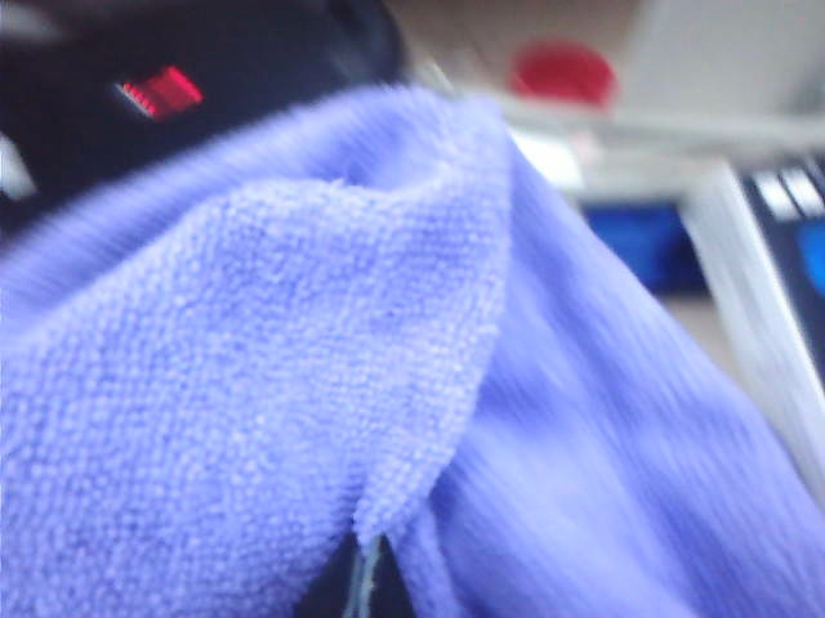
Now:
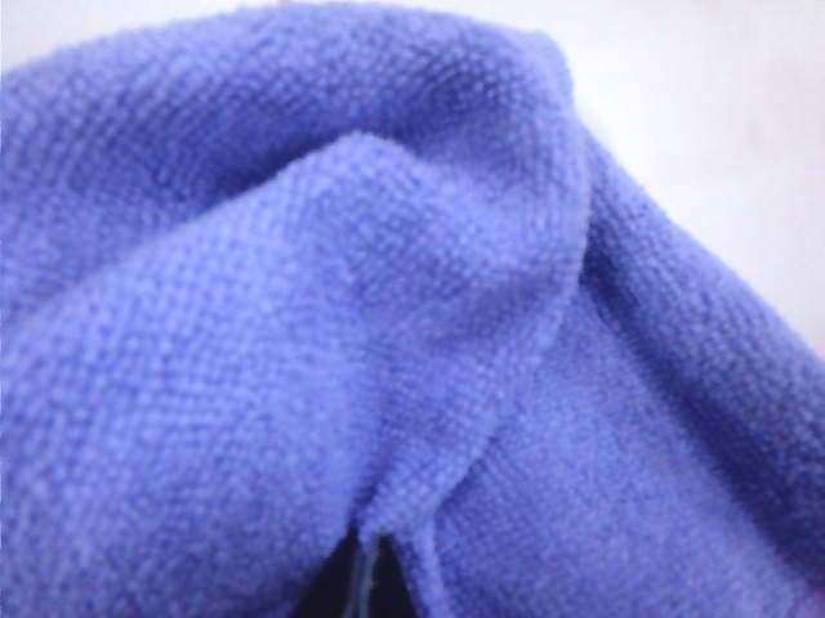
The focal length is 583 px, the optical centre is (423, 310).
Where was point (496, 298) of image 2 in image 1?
moved
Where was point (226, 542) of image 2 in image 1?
moved
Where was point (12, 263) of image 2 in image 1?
out of view
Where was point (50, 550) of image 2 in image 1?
moved
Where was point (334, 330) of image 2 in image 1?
moved
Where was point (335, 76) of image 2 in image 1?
moved
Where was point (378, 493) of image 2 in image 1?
moved
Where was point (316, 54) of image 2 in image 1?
moved
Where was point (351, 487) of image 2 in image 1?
moved
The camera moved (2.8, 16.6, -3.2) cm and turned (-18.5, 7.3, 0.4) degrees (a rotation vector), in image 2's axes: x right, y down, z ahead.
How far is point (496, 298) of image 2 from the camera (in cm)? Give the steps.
Same point in image 1: it moved, so can't triangulate
Depth by eye ≈ 8.9 cm
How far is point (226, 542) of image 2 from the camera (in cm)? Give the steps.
Same point in image 1: it moved, so can't triangulate
Depth by eye ≈ 7.8 cm
